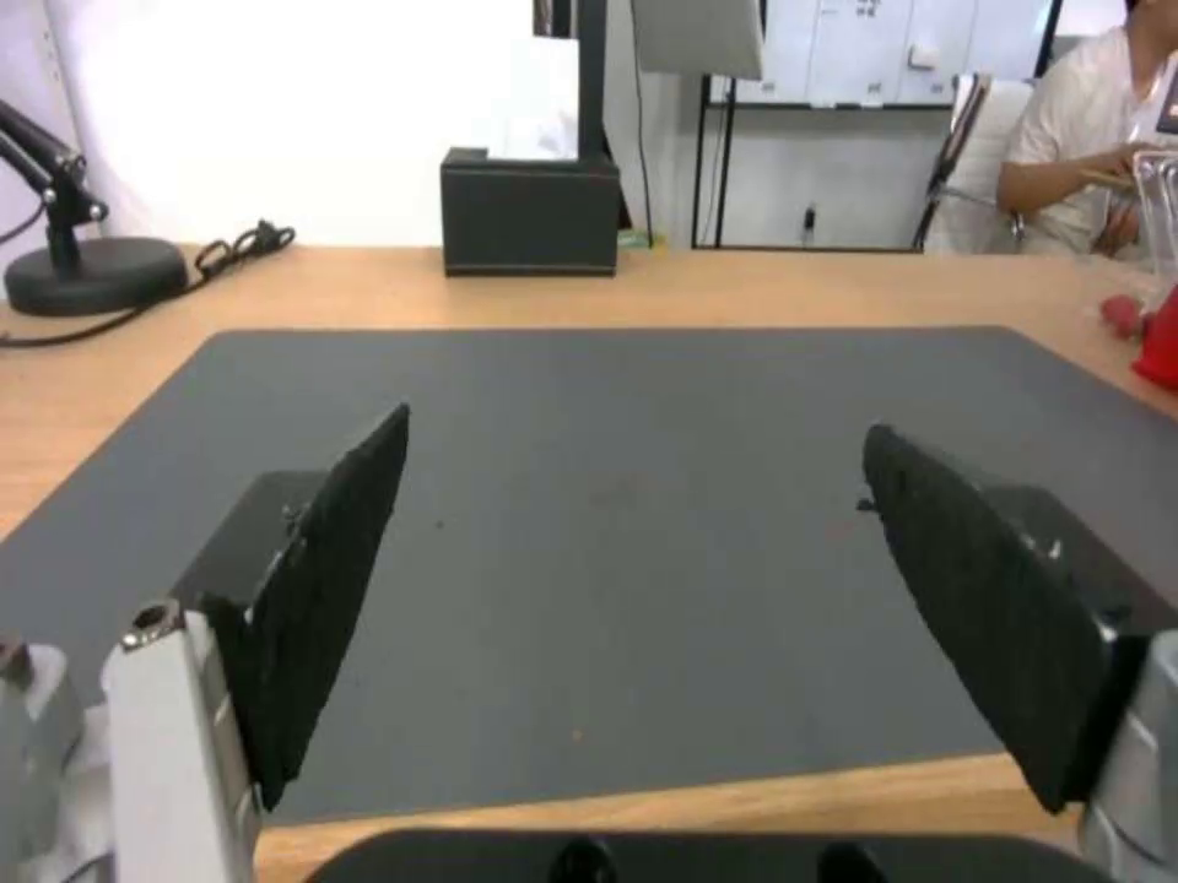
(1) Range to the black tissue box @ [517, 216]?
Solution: 68.7 cm
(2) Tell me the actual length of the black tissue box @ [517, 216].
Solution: 20.0 cm
